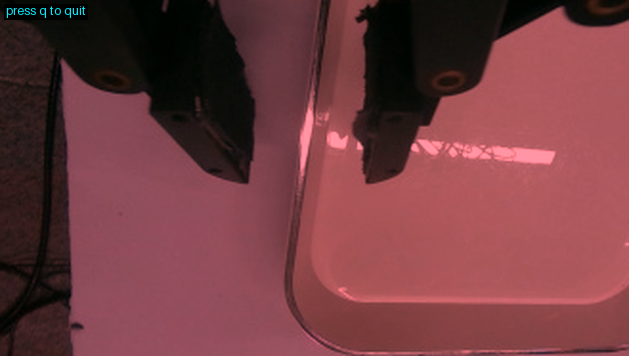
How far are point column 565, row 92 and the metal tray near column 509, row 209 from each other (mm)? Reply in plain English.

The segment joining point column 565, row 92 and the metal tray near column 509, row 209 has a length of 43 millimeters.

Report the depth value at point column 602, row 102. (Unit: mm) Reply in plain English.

From the lens, point column 602, row 102 is about 131 millimeters away.

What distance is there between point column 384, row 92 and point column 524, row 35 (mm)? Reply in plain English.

Point column 524, row 35 lies at a distance from point column 384, row 92 of about 74 millimeters.

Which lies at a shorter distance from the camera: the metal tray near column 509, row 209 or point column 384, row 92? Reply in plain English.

In this photo, of the metal tray near column 509, row 209 and point column 384, row 92, the one closer to the camera is point column 384, row 92.

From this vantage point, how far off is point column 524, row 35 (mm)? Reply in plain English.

Point column 524, row 35 lies at roughly 116 millimeters from the camera.

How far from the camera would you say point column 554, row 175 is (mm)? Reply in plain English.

Measured from the camera, point column 554, row 175 is 139 millimeters away.

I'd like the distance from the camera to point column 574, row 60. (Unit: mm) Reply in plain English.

The camera sees point column 574, row 60 at a depth of 125 millimeters.

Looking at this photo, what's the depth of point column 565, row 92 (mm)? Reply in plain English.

The camera depth at point column 565, row 92 is 129 millimeters.

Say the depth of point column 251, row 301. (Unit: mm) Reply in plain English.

Looking through the camera, point column 251, row 301 is about 144 millimeters away.

